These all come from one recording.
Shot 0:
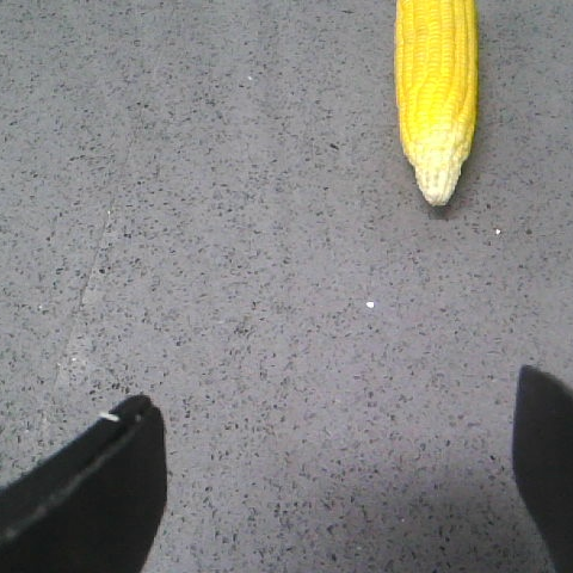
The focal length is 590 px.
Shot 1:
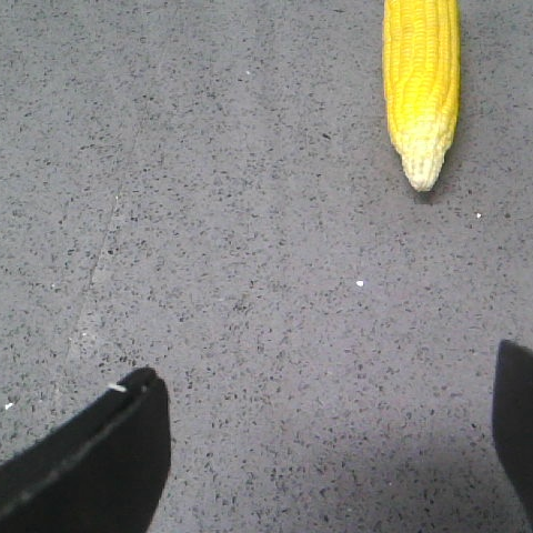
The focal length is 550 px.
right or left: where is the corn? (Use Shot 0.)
right
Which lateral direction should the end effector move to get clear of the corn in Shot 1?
left
